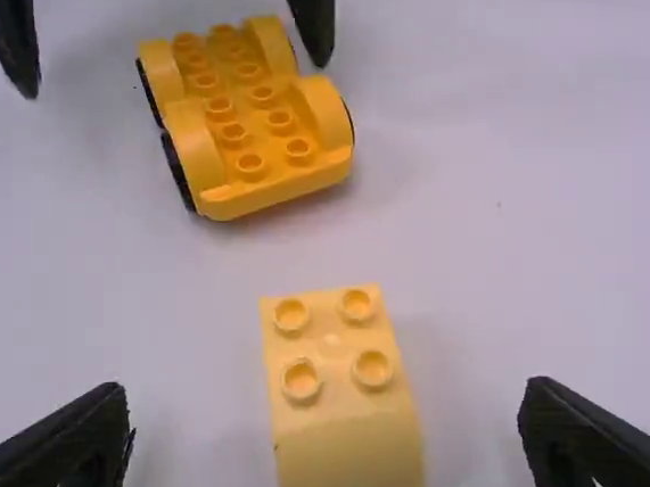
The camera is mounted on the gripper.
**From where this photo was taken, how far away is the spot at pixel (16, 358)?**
12.6cm

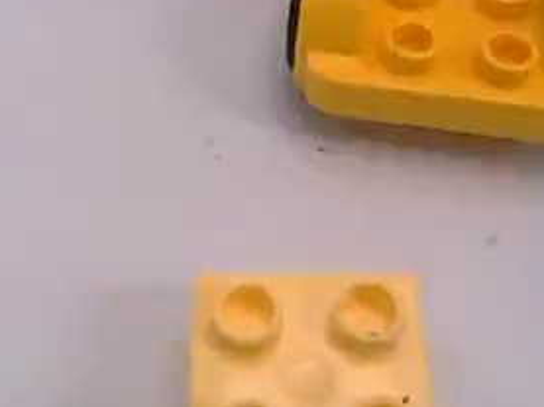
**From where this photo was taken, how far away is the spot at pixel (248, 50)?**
15.9cm

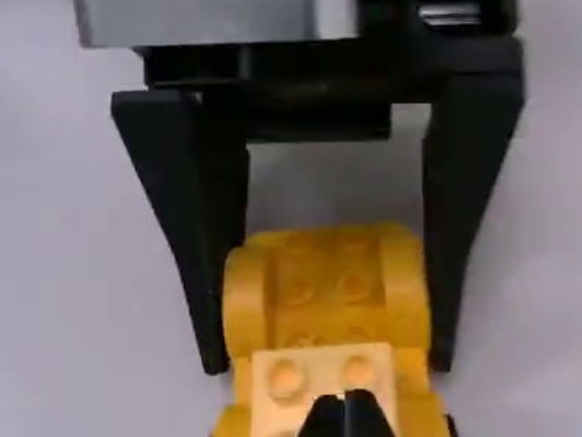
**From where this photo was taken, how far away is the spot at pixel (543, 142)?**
21.0cm

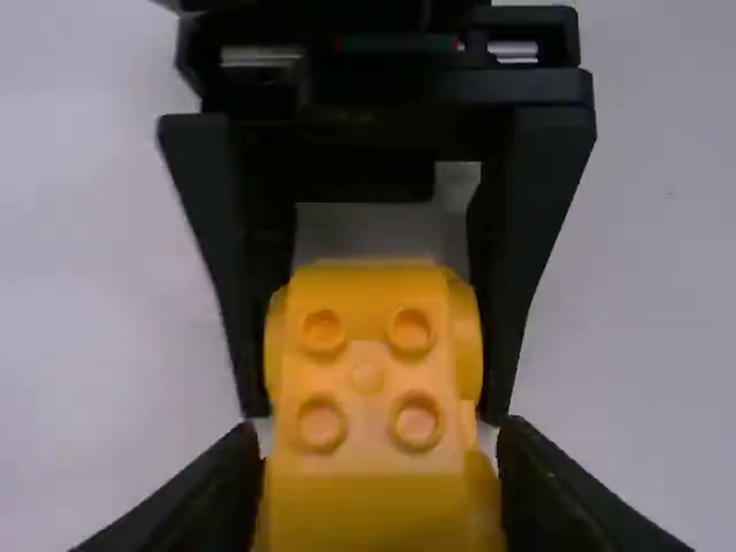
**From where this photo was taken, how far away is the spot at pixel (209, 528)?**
6.9cm

